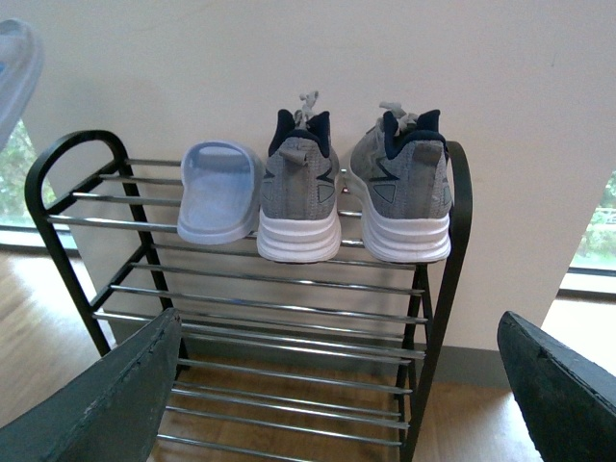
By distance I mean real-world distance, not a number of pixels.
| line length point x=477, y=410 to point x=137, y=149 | 81 cm. |
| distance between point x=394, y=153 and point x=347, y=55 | 22 cm. |
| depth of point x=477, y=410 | 78 cm. |
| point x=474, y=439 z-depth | 73 cm. |
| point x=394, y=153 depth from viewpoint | 33 cm. |
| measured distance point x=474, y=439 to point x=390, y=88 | 67 cm. |
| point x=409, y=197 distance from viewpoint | 33 cm. |
